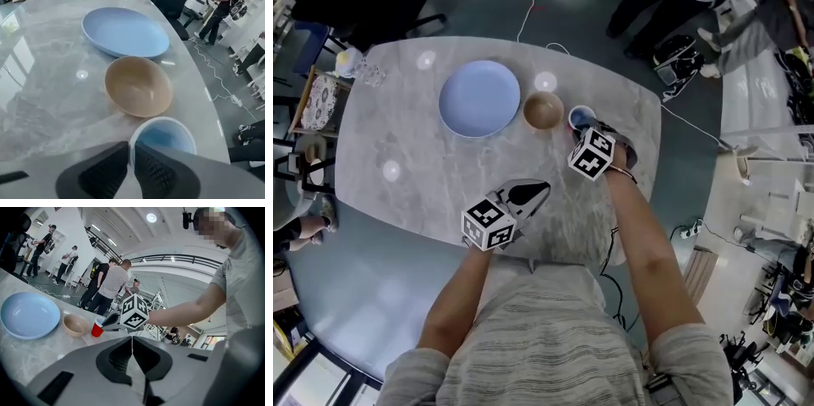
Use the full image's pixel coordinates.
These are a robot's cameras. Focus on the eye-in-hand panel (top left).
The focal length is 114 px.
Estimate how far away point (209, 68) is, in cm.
183.8
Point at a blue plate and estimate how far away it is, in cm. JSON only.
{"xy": [125, 31], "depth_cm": 34.1}
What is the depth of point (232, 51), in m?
2.80
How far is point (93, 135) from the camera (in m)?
0.17
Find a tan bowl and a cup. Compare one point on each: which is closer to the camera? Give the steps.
Tan bowl: pixel (139, 85), depth ~ 23.4 cm
Cup: pixel (166, 135), depth ~ 12.9 cm
Comparison: 12.9 < 23.4
Answer: cup
